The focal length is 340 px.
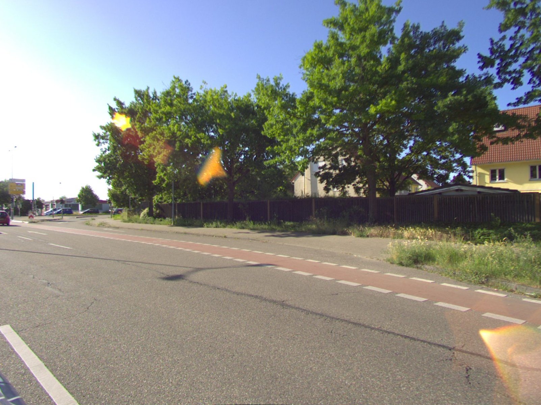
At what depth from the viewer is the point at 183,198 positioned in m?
36.8

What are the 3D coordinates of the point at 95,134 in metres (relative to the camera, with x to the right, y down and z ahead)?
(-17.25, -6.54, 32.39)

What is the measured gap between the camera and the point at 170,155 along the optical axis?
73.9ft

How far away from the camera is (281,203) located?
81.8ft

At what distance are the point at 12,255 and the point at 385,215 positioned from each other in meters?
17.9

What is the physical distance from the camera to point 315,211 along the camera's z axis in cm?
2310

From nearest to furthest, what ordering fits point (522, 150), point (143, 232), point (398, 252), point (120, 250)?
point (398, 252)
point (120, 250)
point (143, 232)
point (522, 150)

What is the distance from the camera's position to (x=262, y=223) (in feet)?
81.2

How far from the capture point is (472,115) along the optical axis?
1354 centimetres

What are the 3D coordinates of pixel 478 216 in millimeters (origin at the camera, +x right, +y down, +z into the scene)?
(9866, 639, 16530)

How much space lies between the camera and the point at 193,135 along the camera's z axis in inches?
903

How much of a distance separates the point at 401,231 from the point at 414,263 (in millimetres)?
6510

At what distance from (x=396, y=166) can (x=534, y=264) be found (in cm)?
1366

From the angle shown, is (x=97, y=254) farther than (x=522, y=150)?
No

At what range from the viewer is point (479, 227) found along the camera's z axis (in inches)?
613

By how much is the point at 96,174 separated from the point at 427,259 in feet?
102

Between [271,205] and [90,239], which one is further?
[271,205]

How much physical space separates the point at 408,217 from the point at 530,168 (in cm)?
1829

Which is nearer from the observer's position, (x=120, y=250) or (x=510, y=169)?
(x=120, y=250)

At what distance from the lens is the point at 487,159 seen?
3074 cm

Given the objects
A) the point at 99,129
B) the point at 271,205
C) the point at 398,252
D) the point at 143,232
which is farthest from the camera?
the point at 99,129

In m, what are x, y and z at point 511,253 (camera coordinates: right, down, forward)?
(5.26, 1.09, 7.65)

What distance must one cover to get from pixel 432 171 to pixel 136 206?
3989 centimetres
